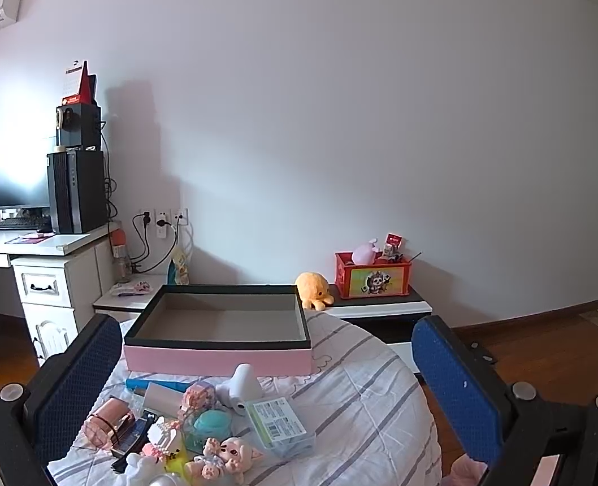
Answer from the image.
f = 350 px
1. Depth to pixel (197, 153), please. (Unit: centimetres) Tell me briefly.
Around 158.2cm.
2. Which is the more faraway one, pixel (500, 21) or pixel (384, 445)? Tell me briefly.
My answer is pixel (500, 21).
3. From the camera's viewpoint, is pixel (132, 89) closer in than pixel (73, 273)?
Nope
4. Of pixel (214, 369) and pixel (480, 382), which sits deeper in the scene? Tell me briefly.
Pixel (214, 369) is the more distant one.
